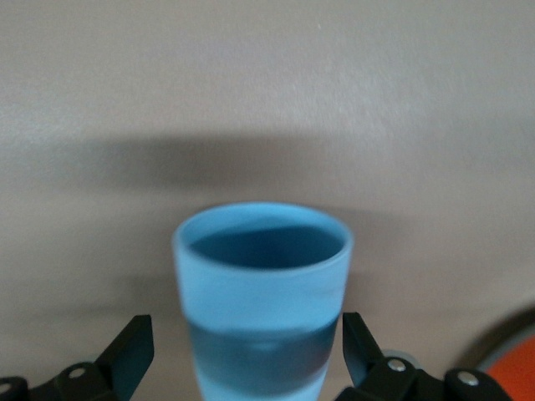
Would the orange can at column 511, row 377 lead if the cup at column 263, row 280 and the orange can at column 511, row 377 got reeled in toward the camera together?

no

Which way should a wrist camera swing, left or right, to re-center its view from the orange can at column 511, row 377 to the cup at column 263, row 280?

left

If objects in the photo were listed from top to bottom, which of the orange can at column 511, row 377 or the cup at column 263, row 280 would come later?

the orange can

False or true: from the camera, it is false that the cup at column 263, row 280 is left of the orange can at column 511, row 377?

false

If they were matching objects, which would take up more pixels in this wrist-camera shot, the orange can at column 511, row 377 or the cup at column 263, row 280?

the cup

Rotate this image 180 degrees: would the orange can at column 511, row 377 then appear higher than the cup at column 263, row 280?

yes

